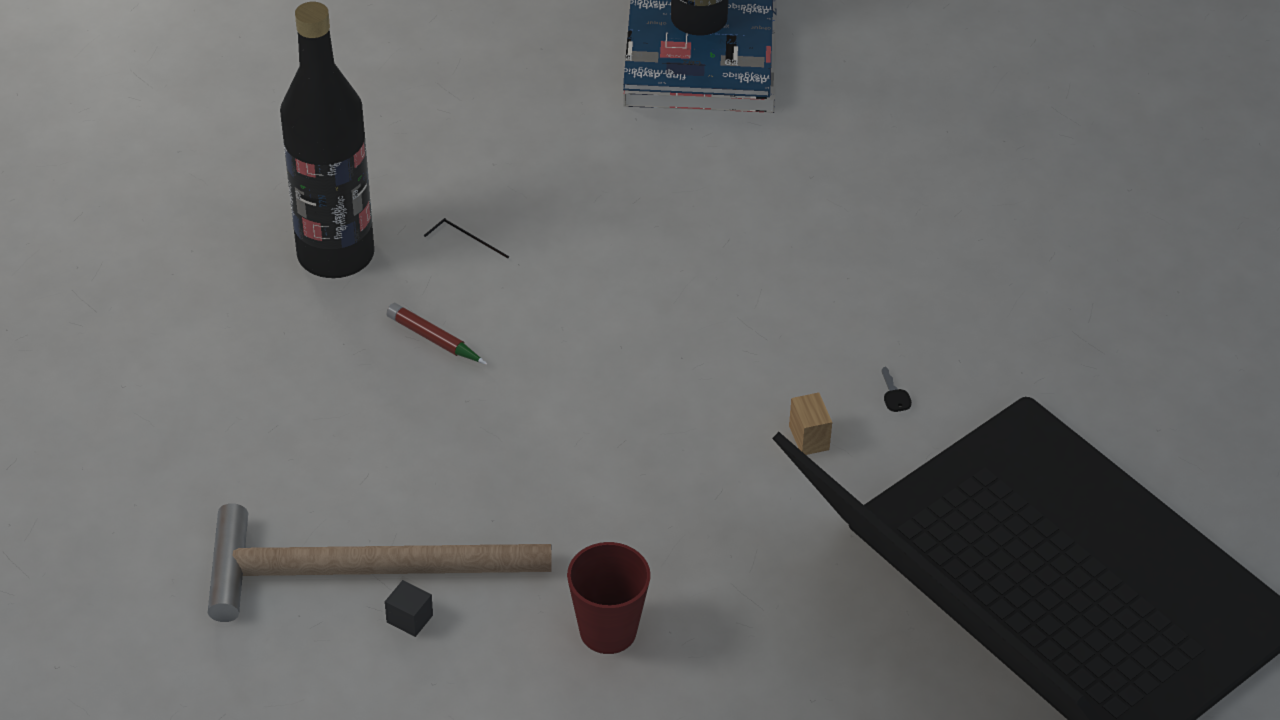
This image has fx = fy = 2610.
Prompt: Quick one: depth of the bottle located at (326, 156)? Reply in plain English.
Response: Along the camera's viewing axis, the bottle located at (326, 156) is 241 cm out.

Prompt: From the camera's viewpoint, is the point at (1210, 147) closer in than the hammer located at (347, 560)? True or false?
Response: False.

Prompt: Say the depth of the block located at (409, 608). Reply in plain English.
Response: The camera is separated from the block located at (409, 608) by 222 cm.

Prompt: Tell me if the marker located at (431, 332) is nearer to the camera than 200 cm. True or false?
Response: False.

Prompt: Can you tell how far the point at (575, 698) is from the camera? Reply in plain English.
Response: The distance between the lens and the point at (575, 698) is 220 cm.

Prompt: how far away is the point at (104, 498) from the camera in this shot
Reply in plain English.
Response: The depth at the point at (104, 498) is 234 cm.

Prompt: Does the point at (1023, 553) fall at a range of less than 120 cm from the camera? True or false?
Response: False.

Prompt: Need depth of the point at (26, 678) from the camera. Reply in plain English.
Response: The z-distance from the camera to the point at (26, 678) is 220 cm.

